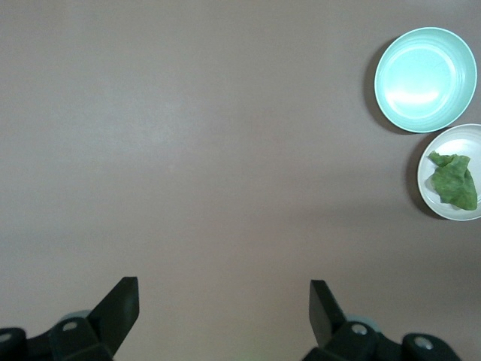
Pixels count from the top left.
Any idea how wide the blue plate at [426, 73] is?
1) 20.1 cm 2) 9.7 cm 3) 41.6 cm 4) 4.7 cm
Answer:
1) 20.1 cm
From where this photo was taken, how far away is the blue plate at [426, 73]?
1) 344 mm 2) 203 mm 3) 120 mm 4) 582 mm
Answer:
4) 582 mm
